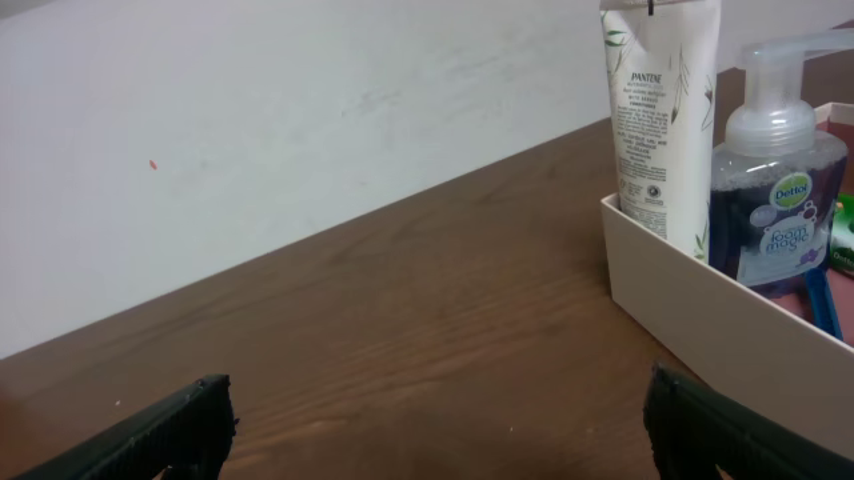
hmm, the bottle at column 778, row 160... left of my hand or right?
Right
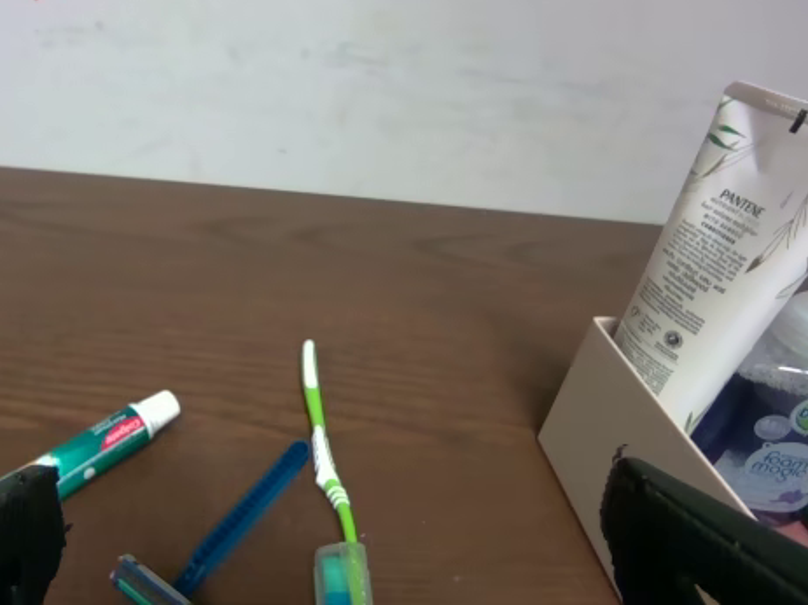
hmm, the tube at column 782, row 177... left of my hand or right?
Right
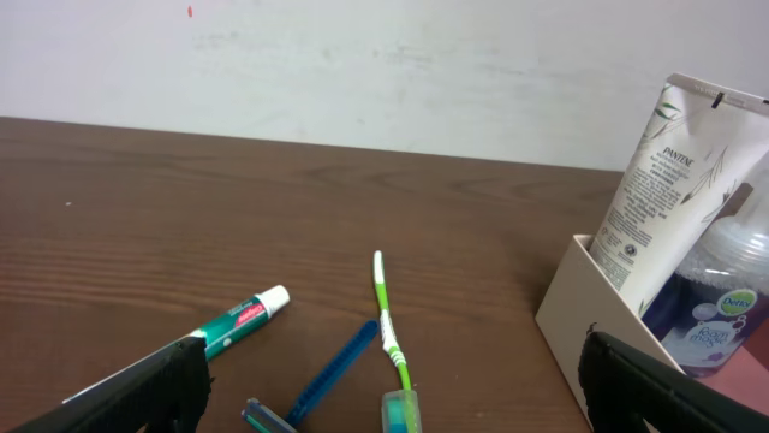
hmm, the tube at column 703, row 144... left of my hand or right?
Right
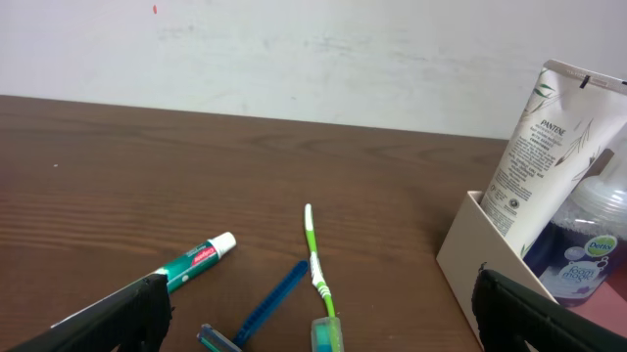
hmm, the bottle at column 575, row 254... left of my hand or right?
Right
